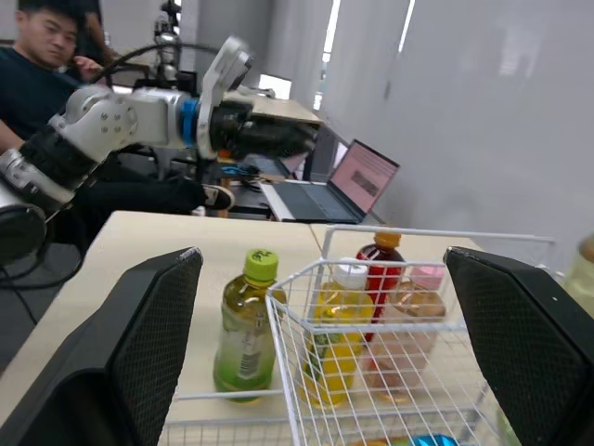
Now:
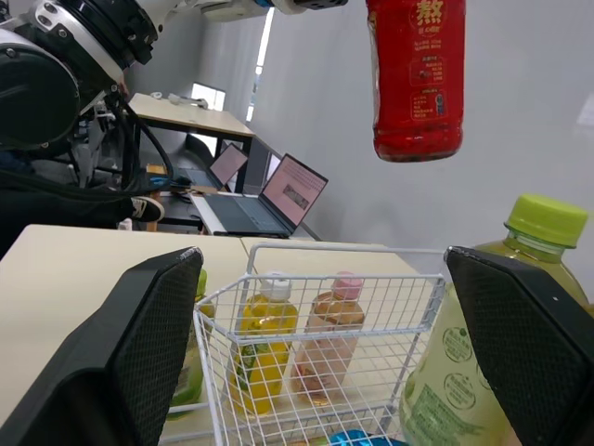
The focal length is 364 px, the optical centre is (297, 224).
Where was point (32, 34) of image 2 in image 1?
moved
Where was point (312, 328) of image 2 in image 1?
[389, 319]
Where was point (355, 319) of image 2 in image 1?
[436, 311]
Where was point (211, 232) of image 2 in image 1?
[279, 219]
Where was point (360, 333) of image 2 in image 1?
[444, 327]
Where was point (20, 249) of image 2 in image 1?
[107, 233]
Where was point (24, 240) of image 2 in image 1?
[111, 224]
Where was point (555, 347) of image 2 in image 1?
on the gripper
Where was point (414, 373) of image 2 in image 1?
hidden
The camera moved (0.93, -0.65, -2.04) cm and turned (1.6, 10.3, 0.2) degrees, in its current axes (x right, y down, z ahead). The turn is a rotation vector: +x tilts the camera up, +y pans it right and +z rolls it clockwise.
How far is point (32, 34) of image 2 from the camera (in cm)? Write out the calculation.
In image 1: it moved, so can't triangulate
Estimated depth ≈ 22.3 cm
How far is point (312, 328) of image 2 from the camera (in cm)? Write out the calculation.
In image 1: (389, 319)
Lens distortion: small
Corrected for the turn = (389, 319) rotated by (-1.6, -10.3, -0.2) degrees = (322, 327)
Shift in x = 322 − 312 = 10 px
Pixels from centre = 322 − 297 = 25 px
Depth = (focal length × move right − pixels from centre × move ahead) ÷ shift = (364 × 0.93 − 25 × (-2.04)) ÷ 10 = (338.52 − (-51)) ÷ 10 = 389.52 ÷ 10 = 39.0 cm
